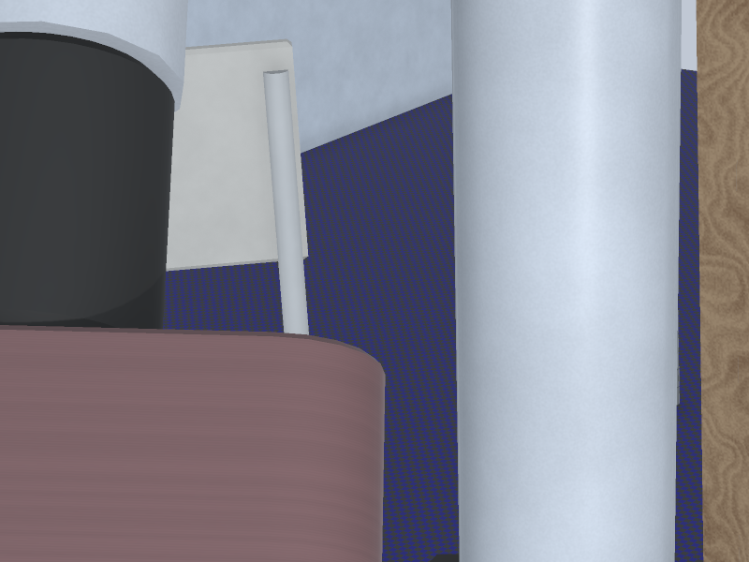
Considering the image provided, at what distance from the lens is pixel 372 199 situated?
465.5cm

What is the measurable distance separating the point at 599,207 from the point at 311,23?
4.399 metres

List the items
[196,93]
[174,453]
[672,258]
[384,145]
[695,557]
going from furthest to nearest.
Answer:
1. [384,145]
2. [695,557]
3. [196,93]
4. [672,258]
5. [174,453]

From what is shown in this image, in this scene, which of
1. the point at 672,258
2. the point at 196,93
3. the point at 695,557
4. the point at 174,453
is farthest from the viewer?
the point at 695,557

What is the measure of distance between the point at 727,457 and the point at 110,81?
1559 millimetres

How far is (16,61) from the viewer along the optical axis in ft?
1.480

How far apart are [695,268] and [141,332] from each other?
3782 mm

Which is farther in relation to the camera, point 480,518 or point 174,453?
point 480,518

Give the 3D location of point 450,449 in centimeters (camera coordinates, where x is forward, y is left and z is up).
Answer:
(348.2, -11.7, -25.8)

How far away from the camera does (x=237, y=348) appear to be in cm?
43.1

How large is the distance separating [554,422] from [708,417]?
1384 millimetres

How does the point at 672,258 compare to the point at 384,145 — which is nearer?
the point at 672,258

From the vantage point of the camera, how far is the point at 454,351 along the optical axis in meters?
3.852

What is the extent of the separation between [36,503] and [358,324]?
358.0cm

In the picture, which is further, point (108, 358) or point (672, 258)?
point (672, 258)

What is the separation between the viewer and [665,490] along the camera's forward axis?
2.035 feet

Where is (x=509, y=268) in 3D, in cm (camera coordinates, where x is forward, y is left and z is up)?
(59.3, -3.5, 0.3)

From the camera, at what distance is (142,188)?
457mm

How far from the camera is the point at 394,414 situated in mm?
3619

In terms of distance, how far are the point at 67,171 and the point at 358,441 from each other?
3.07 inches

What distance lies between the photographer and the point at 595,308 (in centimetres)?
59.1

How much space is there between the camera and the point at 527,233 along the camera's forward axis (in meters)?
0.587

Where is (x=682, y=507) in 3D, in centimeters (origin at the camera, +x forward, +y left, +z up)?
(324.6, -44.1, -32.3)
